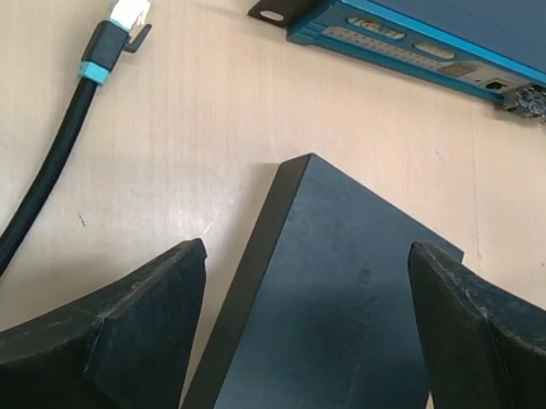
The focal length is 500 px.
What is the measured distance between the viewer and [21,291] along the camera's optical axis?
16.6cm

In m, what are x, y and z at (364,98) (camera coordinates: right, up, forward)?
(0.046, 0.053, 0.245)

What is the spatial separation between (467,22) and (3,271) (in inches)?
8.46

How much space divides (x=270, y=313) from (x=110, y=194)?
0.231ft

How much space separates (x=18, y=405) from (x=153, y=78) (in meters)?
0.149

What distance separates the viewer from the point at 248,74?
21.4 cm

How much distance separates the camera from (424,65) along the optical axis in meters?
0.250

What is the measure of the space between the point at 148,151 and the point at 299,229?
6.3 cm

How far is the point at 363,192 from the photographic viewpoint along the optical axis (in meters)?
0.207

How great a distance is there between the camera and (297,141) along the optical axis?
0.731 ft

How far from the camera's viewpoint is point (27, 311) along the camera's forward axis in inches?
6.54

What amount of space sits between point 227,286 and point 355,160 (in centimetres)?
8.8

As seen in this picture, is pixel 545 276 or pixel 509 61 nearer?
pixel 509 61

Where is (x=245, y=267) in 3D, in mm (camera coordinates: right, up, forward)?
(-11, -25, 198)

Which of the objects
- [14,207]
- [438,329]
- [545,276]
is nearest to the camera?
[438,329]

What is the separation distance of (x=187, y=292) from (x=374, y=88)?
158mm

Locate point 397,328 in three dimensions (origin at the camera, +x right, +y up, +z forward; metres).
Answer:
(0.053, -0.053, 0.209)

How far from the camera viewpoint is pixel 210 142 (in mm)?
202

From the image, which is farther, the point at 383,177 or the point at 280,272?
the point at 383,177

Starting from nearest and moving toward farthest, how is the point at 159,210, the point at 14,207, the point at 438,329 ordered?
1. the point at 438,329
2. the point at 14,207
3. the point at 159,210

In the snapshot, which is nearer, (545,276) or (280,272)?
(280,272)

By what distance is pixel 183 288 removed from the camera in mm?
132

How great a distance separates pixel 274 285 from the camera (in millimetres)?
183
